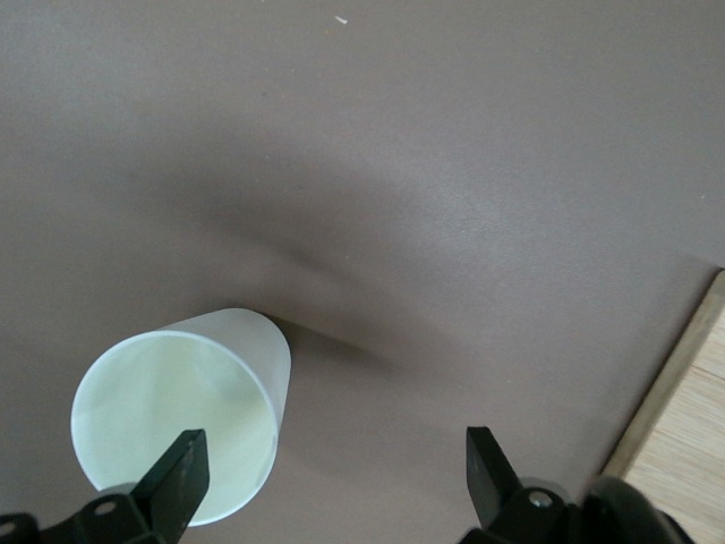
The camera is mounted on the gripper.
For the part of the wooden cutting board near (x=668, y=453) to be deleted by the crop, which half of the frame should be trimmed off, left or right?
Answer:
Right
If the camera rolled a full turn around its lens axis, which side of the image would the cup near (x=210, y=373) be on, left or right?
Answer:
Left
